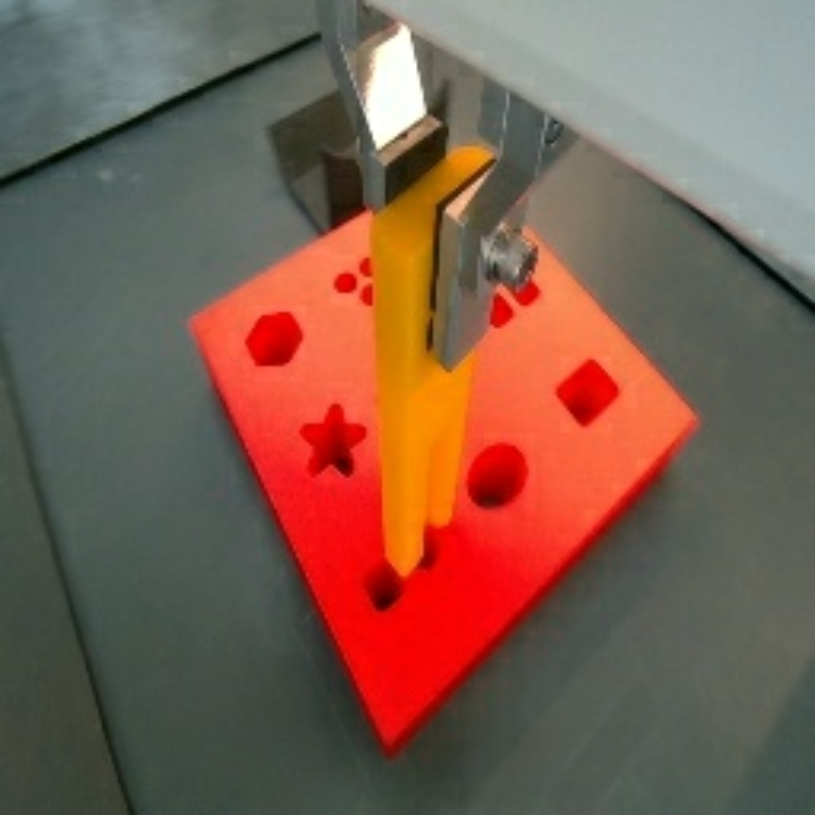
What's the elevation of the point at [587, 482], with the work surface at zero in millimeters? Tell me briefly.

It's 49 mm up.

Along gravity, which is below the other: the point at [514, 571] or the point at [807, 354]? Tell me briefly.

The point at [807, 354] is lower.

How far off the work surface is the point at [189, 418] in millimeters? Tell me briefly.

Its height is 0 mm.

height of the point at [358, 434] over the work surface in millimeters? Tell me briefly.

Its height is 44 mm.

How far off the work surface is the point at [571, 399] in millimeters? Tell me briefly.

It's 29 mm up.

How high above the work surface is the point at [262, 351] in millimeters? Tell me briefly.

It's 32 mm up.

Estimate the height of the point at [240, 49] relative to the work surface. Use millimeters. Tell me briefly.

Its height is 16 mm.

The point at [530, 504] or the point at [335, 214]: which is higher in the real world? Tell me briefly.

The point at [530, 504] is higher.

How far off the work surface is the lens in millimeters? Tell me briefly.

It's 297 mm up.

